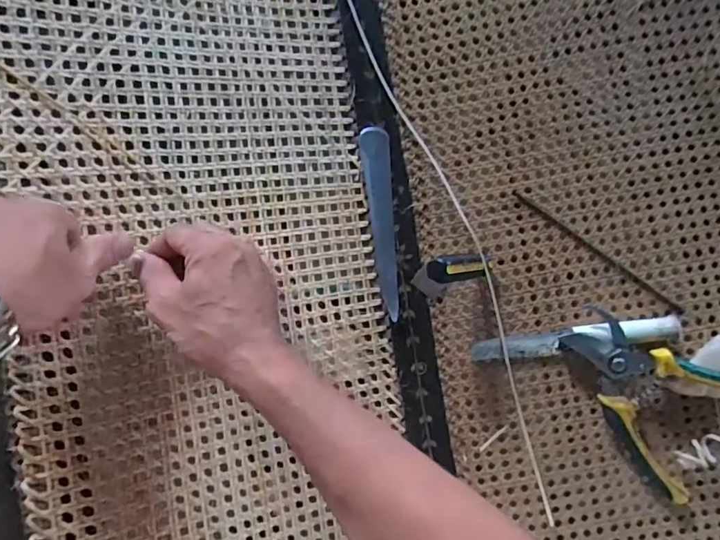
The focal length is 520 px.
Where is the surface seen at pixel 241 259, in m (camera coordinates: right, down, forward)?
(-0.081, -0.007, 0.351)

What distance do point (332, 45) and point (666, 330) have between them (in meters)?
0.411

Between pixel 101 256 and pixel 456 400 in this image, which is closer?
pixel 101 256

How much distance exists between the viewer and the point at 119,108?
1.336 ft

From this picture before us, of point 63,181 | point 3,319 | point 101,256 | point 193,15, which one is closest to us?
point 3,319

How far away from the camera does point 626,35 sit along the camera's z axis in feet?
1.656

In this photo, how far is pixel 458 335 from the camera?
0.495 m

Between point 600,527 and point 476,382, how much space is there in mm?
175

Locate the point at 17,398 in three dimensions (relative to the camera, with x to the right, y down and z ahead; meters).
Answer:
(-0.238, 0.090, 0.356)

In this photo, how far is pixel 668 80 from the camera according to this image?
50.2 cm

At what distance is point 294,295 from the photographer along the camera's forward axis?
1.506ft

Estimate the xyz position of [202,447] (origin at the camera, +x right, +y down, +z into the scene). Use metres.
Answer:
(-0.126, 0.141, 0.410)

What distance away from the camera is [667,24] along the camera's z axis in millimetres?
505

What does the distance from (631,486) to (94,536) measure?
1.515ft

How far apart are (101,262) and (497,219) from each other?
0.346 metres

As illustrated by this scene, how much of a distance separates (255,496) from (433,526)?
0.199 metres

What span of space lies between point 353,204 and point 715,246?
1.138 feet

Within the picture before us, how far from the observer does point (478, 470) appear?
48.9 cm

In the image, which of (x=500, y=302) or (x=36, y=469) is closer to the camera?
(x=36, y=469)

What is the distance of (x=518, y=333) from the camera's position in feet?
1.620

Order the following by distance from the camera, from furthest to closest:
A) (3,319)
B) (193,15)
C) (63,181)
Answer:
(193,15) → (63,181) → (3,319)

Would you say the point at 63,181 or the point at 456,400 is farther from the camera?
the point at 456,400

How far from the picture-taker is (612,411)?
47.0 centimetres
